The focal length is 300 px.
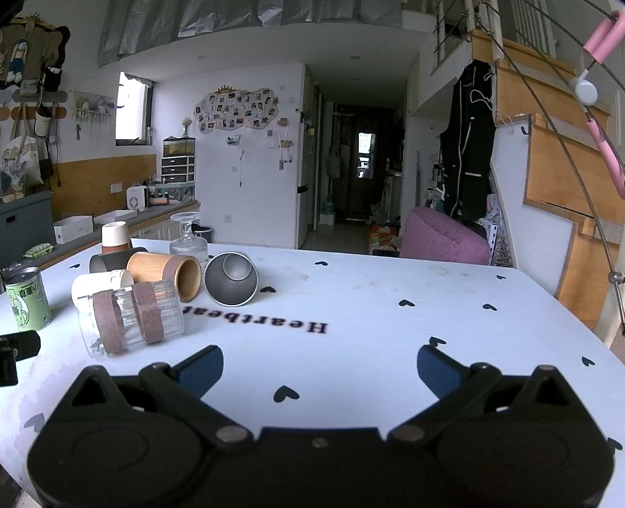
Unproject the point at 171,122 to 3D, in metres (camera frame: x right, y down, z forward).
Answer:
(-1.535, -1.453, 2.809)

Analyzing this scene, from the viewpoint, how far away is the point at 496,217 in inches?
34.19

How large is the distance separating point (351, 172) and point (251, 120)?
2.00 m

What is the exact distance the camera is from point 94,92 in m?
1.81

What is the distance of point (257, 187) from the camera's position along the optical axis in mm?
2902

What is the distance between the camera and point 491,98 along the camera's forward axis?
2.632ft

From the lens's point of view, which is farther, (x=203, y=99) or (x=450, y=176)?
(x=203, y=99)

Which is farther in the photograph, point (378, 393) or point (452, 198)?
point (452, 198)

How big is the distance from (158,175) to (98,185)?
0.85 meters

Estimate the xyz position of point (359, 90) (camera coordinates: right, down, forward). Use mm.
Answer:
(567, -2037, 3313)

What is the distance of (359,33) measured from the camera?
5.607 feet

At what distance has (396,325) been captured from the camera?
1.324 feet

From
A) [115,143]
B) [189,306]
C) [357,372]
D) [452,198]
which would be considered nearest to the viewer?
[357,372]

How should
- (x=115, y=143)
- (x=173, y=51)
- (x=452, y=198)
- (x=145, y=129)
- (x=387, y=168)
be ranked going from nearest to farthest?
(x=452, y=198)
(x=173, y=51)
(x=115, y=143)
(x=145, y=129)
(x=387, y=168)

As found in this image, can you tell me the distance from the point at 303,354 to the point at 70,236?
1.94 metres

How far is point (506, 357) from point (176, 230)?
2797mm

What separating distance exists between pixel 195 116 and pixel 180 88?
0.42 meters

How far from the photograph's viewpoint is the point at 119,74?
6.781 ft

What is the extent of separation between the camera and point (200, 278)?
1.543 feet

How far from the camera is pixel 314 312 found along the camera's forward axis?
43.3 cm

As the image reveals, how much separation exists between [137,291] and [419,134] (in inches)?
105.25

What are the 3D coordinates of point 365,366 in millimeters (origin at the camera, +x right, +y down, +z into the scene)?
(59, 126, 316)

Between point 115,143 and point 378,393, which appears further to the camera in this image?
point 115,143
